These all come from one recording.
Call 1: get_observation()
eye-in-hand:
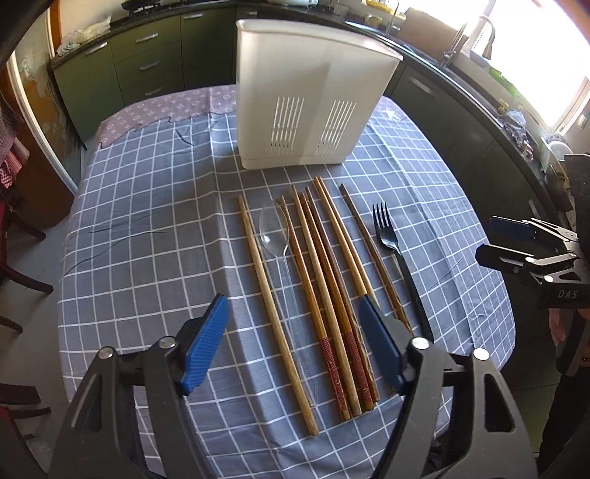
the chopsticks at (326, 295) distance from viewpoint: 194 millimeters
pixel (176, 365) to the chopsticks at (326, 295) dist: 150 millimeters
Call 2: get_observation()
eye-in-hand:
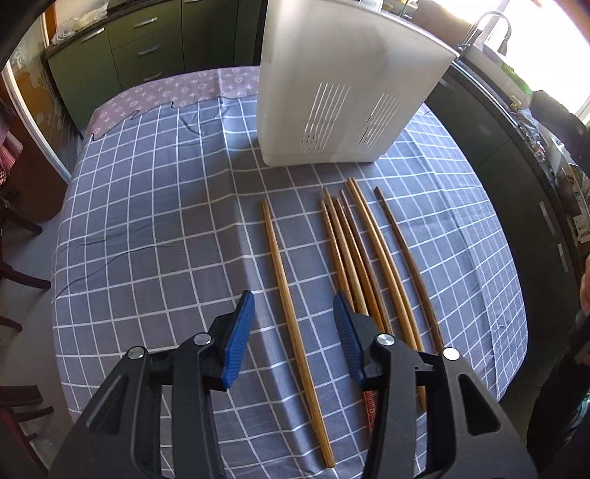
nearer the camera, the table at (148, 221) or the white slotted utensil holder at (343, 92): the white slotted utensil holder
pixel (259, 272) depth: 169 millimeters
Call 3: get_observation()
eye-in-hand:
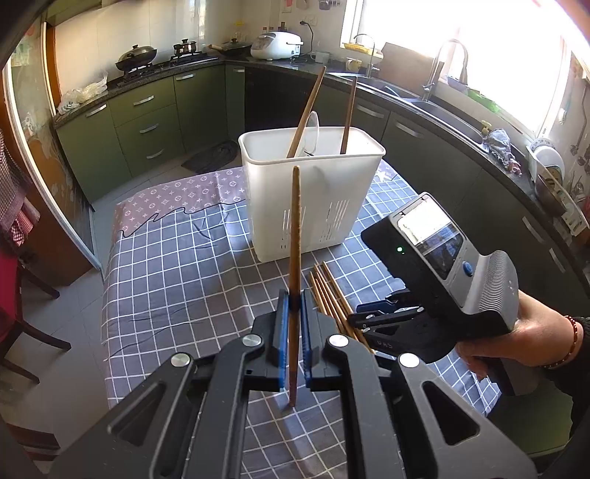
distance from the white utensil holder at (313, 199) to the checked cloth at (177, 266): 206 millimeters
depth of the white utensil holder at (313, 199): 231 millimeters
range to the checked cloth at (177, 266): 286 millimeters
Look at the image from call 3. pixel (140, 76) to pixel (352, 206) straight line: 1714 millimeters
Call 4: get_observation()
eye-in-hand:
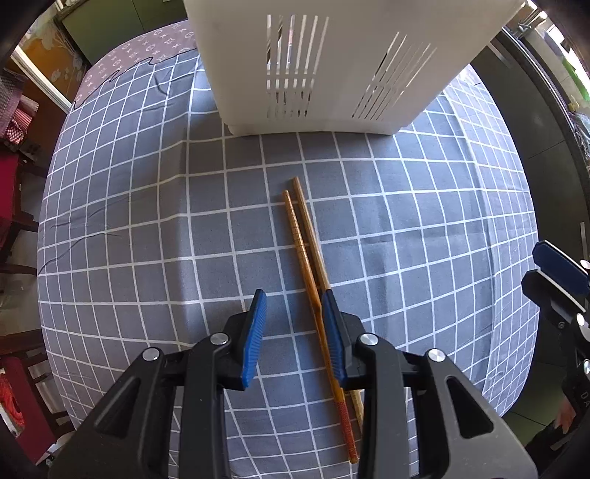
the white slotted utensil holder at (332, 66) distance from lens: 83 millimeters
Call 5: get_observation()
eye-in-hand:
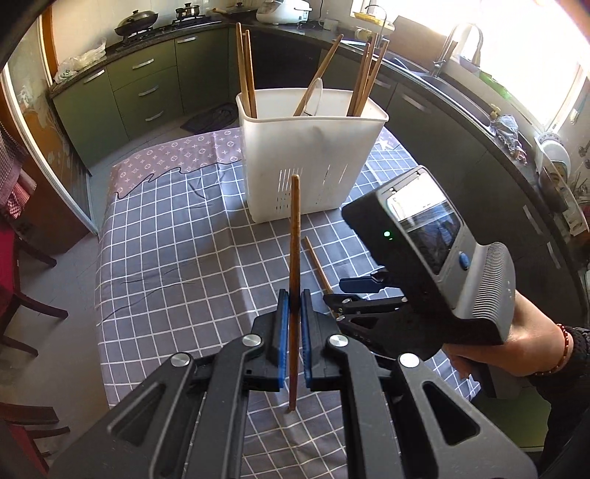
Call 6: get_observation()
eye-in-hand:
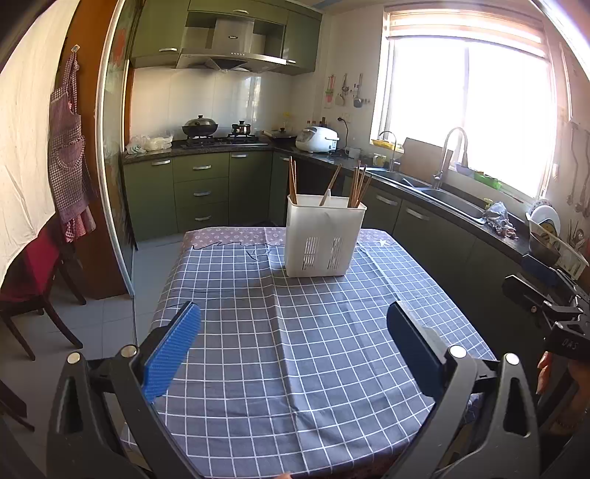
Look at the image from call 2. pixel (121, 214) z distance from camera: 163 millimeters
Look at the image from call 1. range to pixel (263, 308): 185 millimeters
